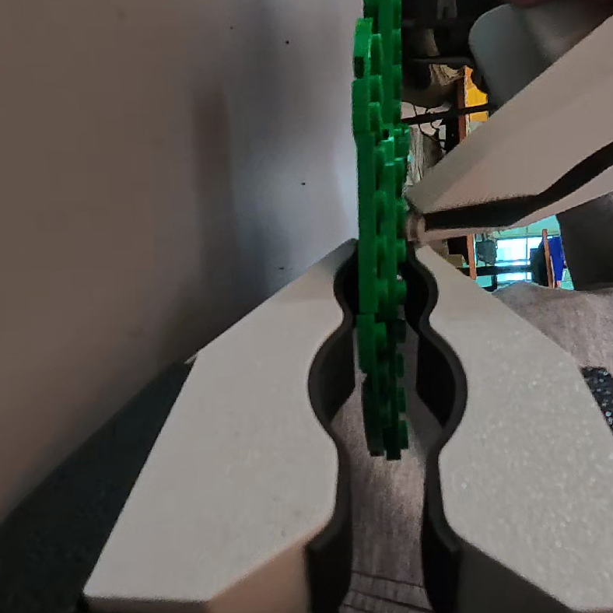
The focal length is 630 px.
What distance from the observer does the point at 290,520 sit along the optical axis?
0.237 ft

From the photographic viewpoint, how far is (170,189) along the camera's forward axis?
0.410ft

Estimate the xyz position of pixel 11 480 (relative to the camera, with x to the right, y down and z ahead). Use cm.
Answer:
(-3.5, 2.2, 8.2)

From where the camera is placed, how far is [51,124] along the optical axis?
0.094 metres

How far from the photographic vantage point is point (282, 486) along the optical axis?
0.251 ft

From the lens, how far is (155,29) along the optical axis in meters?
0.123

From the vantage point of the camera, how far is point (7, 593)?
2.69 inches

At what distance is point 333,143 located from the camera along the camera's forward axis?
0.254 metres

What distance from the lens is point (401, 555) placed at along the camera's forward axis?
24.8 cm

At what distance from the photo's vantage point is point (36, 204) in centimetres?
9.0
